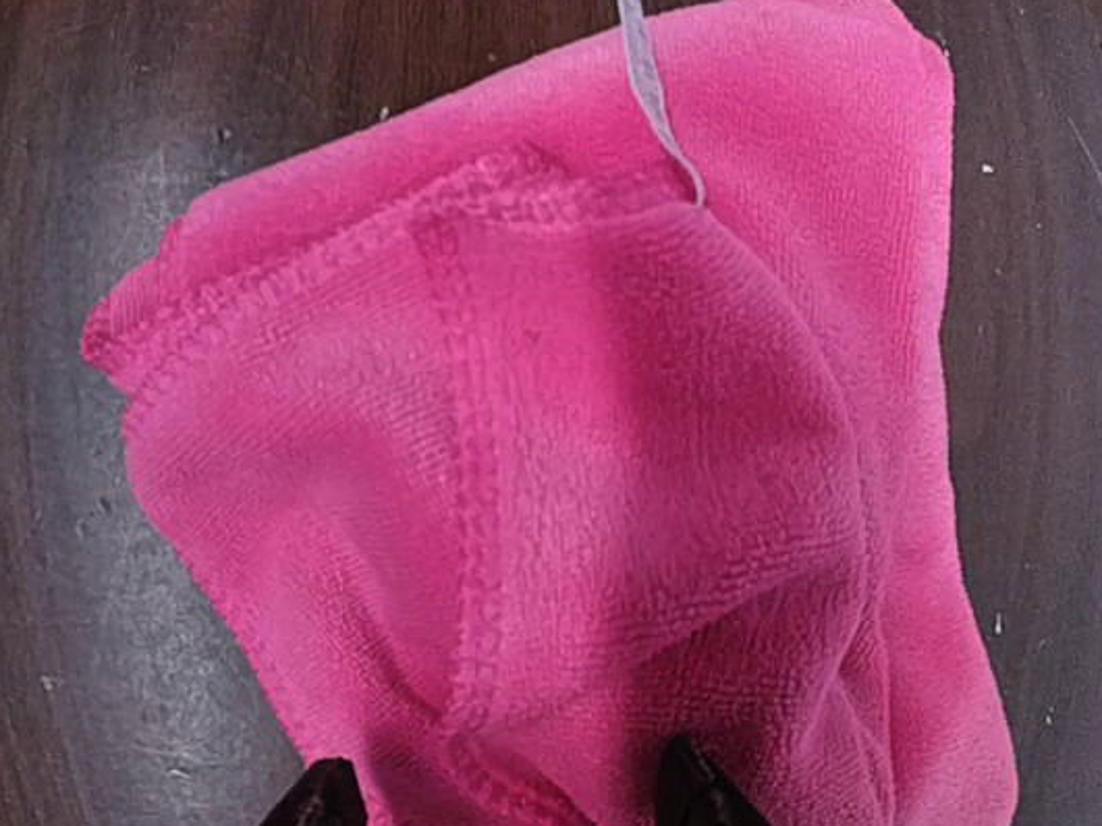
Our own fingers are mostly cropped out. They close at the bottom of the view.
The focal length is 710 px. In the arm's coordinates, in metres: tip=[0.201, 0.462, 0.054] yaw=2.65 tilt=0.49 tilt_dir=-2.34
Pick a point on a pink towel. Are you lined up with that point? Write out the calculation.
Pink towel: pixel (544, 461)
Spot straight below the gripper: (510, 783)
Error right in the image ≈ 0.003 m
Error up in the image ≈ 0.049 m
Image right, in the arm's axes = (cos(yaw), sin(yaw)) = (cos(2.65), sin(2.65)) = (-0.882, 0.472)
Image up, in the arm's axes = (-sin(yaw), cos(yaw)) = (-0.472, -0.882)
Move = error right × image right + error up × image up = 0.003 × (-0.882, 0.472) + 0.049 × (-0.472, -0.882) = (-0.026, -0.042) m
Target = tip + move = (0.201, 0.462) + (-0.026, -0.042) = (0.175, 0.420) m
Length of the move = √((-0.026)² + (-0.042)²) = 0.049 m
Lined up (within 0.02 m)? 0.049 ≥ 0.02, so no
